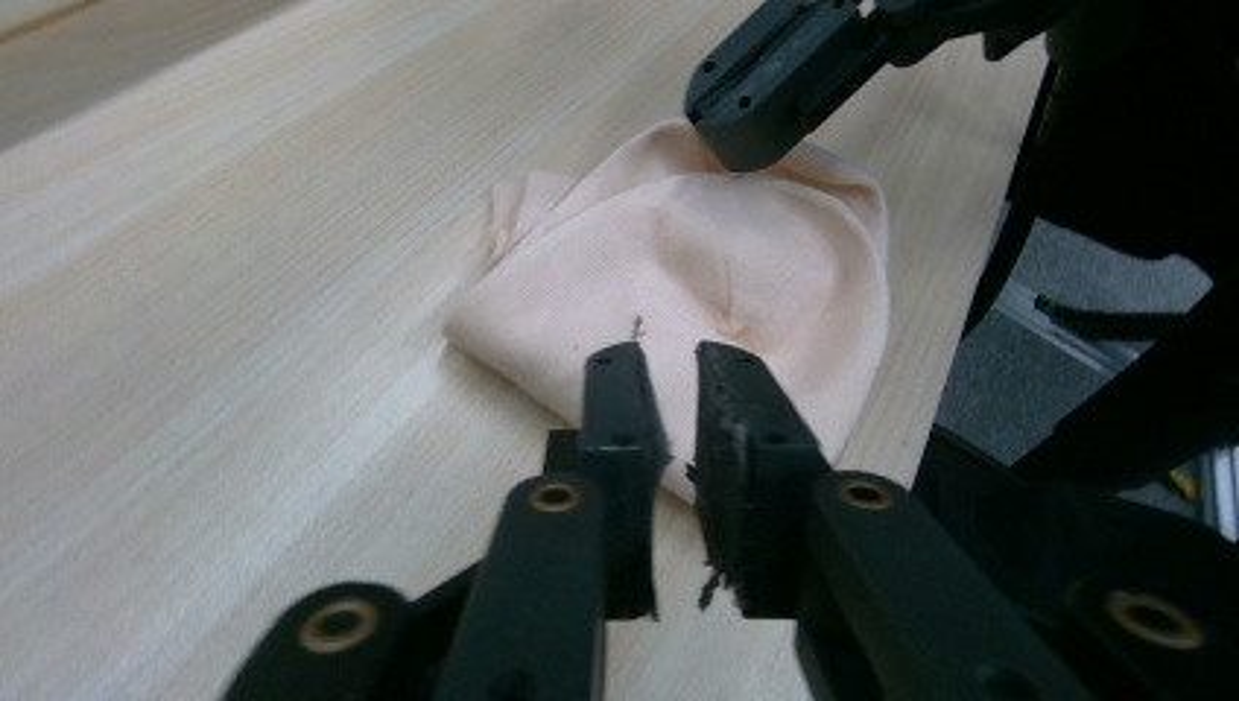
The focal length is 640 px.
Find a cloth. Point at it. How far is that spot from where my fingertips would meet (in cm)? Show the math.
Where the fingertips would meet: at (673, 392), depth: about 11.4 cm
Cloth: at (664, 246), depth: about 15.6 cm
Forward = object depth - fingertip depth = 15.6 - 11.4 = 4.2 cm
Right of the fingertips: about 0.1 cm
Down from the fingertips: about -3.3 cm
Total distance = sqrt(forward^2 + right^2 + down^2) = sqrt(4.2^2 + 0.1^2 + (-3.3)^2) = 5.3 cm
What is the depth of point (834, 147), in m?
0.230
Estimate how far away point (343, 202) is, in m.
0.163
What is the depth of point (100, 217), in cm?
14.3
